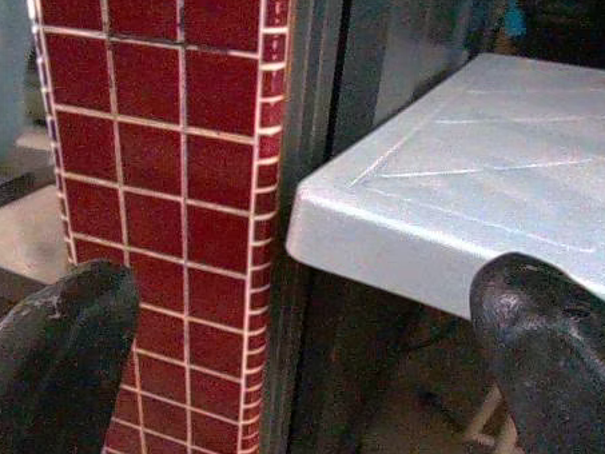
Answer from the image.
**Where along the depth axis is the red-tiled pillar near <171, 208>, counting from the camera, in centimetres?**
34.7 centimetres

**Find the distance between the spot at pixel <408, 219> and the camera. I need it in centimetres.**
29.2 centimetres

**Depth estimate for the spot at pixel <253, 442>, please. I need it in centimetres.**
44.8 centimetres

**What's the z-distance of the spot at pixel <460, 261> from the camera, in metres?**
0.270 metres

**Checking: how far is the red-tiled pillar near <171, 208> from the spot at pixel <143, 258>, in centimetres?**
5.0 centimetres

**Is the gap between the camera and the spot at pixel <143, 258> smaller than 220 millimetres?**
no

